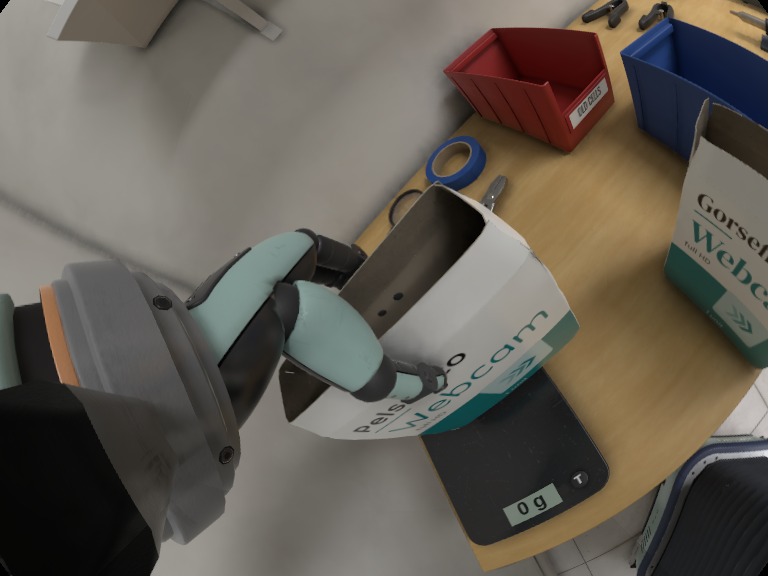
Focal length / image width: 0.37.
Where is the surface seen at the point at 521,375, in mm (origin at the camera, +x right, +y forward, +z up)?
(115, 211, -73)

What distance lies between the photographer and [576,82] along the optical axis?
12.10 inches

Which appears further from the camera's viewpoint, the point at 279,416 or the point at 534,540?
the point at 279,416

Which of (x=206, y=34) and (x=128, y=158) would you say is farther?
(x=128, y=158)

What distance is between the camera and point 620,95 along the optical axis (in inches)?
10.30

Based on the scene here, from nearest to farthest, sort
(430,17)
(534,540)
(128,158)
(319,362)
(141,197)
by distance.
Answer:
(319,362) < (534,540) < (128,158) < (430,17) < (141,197)

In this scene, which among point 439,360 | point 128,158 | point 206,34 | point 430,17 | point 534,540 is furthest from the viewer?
point 430,17

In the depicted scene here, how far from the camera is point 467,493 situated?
0.248 m

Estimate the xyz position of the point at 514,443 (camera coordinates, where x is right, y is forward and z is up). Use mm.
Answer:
(134, 240, -159)

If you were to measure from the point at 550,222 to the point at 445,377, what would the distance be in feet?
0.945

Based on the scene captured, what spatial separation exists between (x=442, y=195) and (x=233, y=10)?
0.426 meters

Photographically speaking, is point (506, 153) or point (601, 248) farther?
point (506, 153)

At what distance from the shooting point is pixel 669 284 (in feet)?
0.614

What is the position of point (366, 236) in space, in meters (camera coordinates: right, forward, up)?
(-0.036, 0.583, 0.107)

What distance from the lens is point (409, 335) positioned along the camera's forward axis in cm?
11.5

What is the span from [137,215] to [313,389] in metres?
0.511

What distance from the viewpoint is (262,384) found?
0.202 ft

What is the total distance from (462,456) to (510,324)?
21.9cm

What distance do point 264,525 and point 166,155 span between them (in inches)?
24.27

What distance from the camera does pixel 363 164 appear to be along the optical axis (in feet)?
1.660

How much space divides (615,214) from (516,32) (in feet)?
1.167

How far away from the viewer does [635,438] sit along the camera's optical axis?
0.167 meters

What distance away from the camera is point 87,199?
12.19 inches
